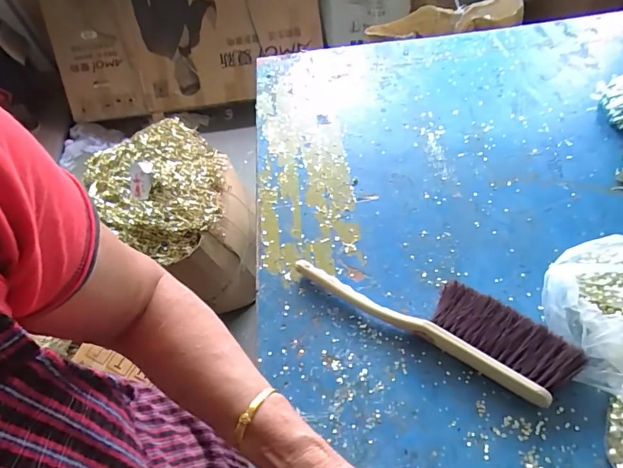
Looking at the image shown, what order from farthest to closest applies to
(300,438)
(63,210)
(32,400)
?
(300,438) > (63,210) > (32,400)

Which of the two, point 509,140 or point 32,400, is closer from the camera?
point 32,400

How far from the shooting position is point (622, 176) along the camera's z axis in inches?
26.41

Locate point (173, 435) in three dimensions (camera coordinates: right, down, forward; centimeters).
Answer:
(-15.9, 23.2, 48.4)

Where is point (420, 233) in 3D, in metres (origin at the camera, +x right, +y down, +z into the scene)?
(0.182, -0.001, 0.675)

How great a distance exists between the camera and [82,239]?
0.861ft

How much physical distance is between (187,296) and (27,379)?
198 millimetres

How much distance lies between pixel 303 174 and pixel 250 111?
1487mm

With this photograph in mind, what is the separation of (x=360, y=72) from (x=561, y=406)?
0.748 metres

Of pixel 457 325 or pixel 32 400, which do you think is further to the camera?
pixel 457 325

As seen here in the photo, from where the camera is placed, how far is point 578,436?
1.581ft

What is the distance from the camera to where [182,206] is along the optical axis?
116.9 cm

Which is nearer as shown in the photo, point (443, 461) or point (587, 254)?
point (443, 461)

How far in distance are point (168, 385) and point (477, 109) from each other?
75.4cm

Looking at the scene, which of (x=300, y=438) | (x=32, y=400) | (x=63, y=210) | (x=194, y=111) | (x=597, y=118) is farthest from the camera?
(x=194, y=111)

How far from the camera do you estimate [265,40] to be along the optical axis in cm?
235.3

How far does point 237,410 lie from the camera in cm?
32.6

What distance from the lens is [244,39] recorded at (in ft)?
7.492

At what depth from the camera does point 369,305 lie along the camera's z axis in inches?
23.18

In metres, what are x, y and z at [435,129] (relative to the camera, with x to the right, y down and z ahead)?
(0.245, -0.205, 0.805)

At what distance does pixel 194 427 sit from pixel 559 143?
0.767 m

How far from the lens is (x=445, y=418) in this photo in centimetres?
51.3

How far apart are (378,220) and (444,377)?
0.907 ft
